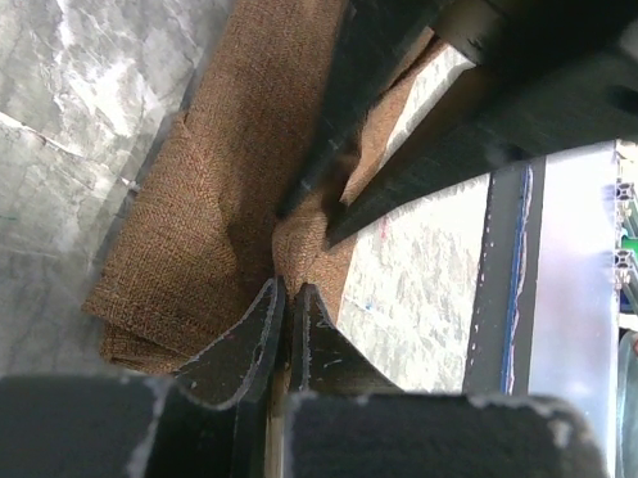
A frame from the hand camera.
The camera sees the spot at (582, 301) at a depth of 608 millimeters.
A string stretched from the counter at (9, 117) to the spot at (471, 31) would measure 124 millimeters.
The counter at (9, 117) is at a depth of 133 millimeters.
